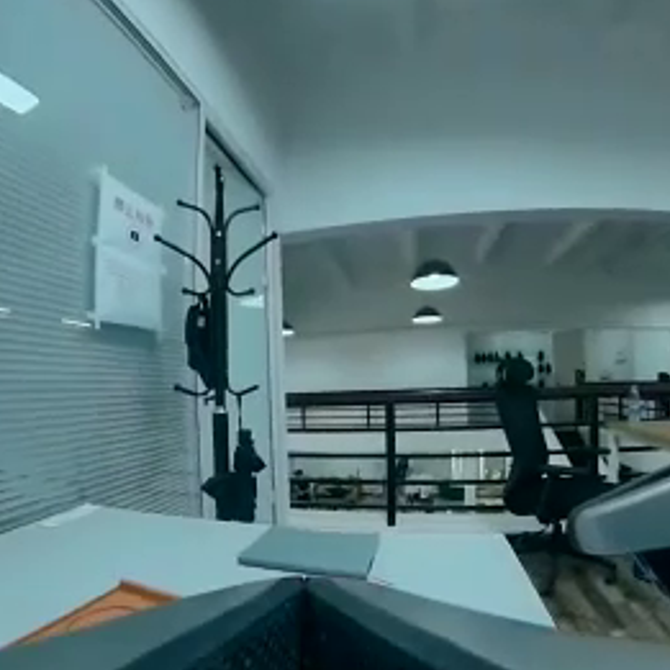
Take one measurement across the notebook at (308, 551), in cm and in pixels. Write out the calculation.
True size ≈ 22.4 cm
Opposite edges: (248, 548), (376, 556)
Size in pixels = √((376 - 248)² + (556 - 548)²) = 128 px
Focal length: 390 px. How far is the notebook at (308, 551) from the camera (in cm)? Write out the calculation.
Distance = focal length · true size / size in pixels = 390 · 22.4 / 128 = 68.2 cm
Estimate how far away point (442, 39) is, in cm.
225.2
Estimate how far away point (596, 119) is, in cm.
199.6
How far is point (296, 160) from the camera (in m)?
2.655
